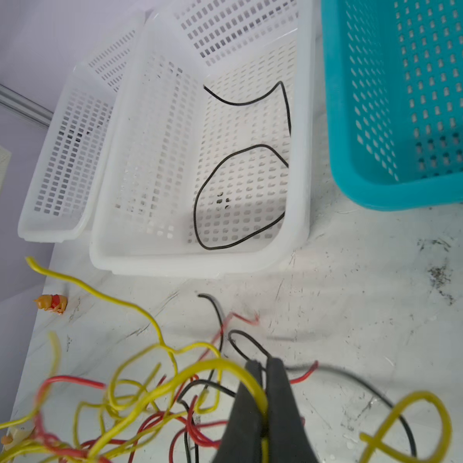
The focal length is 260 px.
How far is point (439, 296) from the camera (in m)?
0.20
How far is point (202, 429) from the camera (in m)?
0.28
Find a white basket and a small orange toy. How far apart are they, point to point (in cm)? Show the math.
White basket: at (66, 179), depth ≈ 51.1 cm
Small orange toy: at (48, 303), depth ≈ 48.7 cm
Difference across the image ≈ 22.2 cm
Depth difference = 51.1 - 48.7 = 2.4 cm
Straight-line distance = √(difference across the image² + depth difference²) = √(22.2² + 2.4²) = 22.3 cm
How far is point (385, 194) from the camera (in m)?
0.14
